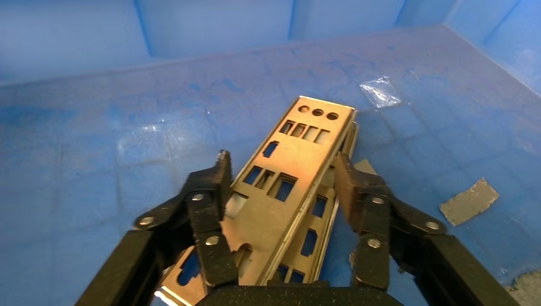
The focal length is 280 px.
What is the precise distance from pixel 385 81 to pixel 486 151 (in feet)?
0.32

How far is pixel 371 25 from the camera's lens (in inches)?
11.23

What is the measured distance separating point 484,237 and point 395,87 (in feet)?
0.45

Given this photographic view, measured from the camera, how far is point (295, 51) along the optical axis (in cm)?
26.0

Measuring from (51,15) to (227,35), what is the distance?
0.12 meters

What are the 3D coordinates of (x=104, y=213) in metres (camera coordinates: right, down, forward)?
(-0.096, 0.033, 0.158)

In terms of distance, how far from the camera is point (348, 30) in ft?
0.92

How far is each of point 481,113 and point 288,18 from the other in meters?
0.19

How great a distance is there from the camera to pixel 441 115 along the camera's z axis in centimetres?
23.1

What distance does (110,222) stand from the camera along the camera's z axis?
0.509 ft

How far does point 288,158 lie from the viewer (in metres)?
0.18

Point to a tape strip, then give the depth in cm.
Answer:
(469, 200), 18.5 cm

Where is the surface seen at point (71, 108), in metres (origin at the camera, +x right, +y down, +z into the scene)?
(-0.144, -0.035, 0.198)

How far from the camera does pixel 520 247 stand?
0.554ft

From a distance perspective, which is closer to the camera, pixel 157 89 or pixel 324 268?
pixel 324 268

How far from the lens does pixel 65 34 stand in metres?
0.19

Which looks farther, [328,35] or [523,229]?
[328,35]

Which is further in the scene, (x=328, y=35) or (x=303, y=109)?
(x=328, y=35)
